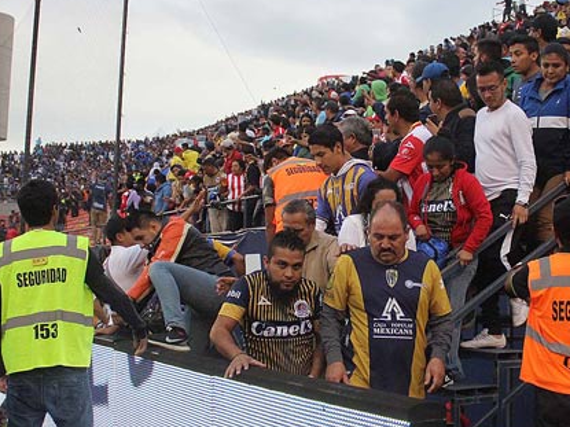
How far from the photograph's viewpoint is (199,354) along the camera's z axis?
4.97 metres

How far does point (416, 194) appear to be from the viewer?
5505 millimetres

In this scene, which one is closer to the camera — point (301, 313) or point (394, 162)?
point (301, 313)

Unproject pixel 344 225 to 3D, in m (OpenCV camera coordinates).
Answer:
(0.39, 0.08, 5.47)

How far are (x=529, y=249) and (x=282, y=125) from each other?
11143 millimetres

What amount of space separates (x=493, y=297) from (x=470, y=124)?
1.34m

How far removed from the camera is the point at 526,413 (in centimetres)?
777

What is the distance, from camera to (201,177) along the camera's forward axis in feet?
51.8

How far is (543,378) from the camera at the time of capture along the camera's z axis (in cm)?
413

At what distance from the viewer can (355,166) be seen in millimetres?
5938

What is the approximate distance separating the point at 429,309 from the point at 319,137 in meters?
1.90

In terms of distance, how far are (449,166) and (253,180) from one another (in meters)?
7.25

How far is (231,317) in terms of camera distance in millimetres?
4615

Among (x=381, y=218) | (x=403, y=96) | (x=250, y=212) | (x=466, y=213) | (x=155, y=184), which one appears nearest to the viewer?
(x=381, y=218)

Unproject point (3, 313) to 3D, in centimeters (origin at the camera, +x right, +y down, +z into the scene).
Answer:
(-157, 57, 479)

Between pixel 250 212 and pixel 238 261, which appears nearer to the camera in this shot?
pixel 238 261

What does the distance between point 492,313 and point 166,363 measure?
2.07m

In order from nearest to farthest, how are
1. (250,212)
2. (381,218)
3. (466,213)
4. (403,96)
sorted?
1. (381,218)
2. (466,213)
3. (403,96)
4. (250,212)

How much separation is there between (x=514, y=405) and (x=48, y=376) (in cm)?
483

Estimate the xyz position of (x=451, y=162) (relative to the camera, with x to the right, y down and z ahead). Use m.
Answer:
(1.05, -0.32, 5.20)

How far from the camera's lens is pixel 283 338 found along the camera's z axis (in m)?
4.71

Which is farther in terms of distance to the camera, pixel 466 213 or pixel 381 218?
pixel 466 213

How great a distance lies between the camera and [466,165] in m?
5.56
